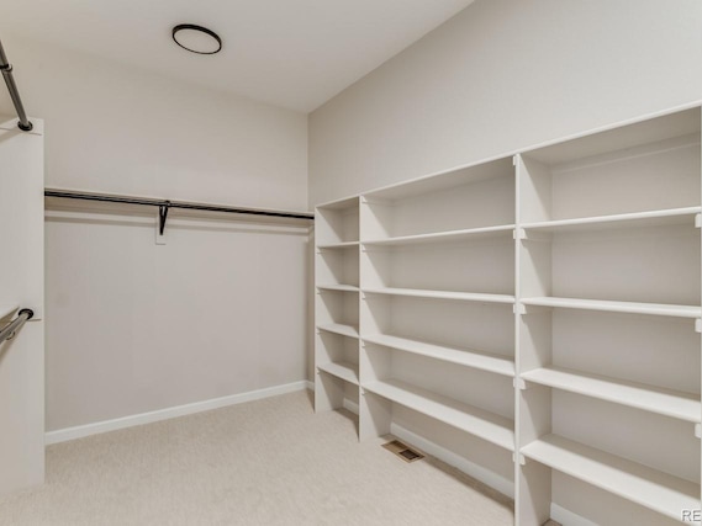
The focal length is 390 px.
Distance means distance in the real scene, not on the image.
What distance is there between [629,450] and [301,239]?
2839 mm

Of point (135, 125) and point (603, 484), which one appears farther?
point (135, 125)

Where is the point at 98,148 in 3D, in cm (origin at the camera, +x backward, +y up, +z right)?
(-282, 81, -178)

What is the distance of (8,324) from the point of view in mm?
1928

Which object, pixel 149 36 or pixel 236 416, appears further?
pixel 236 416

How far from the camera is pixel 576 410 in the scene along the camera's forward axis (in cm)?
169

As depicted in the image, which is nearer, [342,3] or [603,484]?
[603,484]

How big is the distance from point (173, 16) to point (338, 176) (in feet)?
5.06

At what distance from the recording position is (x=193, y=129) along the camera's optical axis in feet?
10.4

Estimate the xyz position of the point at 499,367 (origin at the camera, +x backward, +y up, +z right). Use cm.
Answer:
(-178, -48, 69)

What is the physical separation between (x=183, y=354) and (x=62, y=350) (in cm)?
76

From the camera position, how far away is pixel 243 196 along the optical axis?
3.40 meters

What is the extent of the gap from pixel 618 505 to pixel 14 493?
2904 mm

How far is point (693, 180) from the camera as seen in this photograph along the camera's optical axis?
4.54ft

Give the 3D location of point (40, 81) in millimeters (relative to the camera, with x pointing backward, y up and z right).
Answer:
(-2644, 1194, -2040)

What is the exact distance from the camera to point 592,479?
1400mm

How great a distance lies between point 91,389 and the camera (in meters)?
2.78

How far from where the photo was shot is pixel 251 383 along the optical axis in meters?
3.41

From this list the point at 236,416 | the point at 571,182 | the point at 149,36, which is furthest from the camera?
the point at 236,416

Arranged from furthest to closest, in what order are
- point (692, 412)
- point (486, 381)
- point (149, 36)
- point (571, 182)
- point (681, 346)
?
1. point (149, 36)
2. point (486, 381)
3. point (571, 182)
4. point (681, 346)
5. point (692, 412)

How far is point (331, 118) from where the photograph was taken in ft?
11.2

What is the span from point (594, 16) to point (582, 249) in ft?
3.31

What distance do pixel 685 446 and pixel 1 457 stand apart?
314 centimetres
